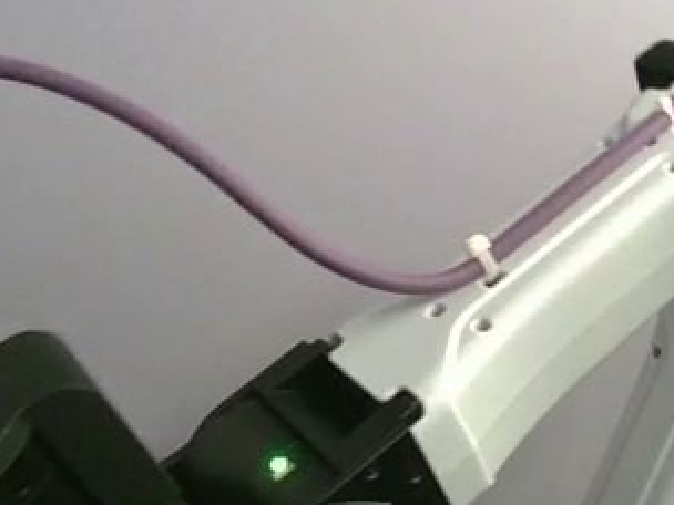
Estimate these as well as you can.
I'd like the distance from the camera to the spot at column 599, row 120. roughly 70.6 cm
What's the depth of the spot at column 364, row 457 in this frame? roughly 28.3 cm
what's the real distance the spot at column 601, row 395 to the spot at column 599, row 120 roughly 21.2 cm
depth of the spot at column 601, row 395 roughly 73.1 cm
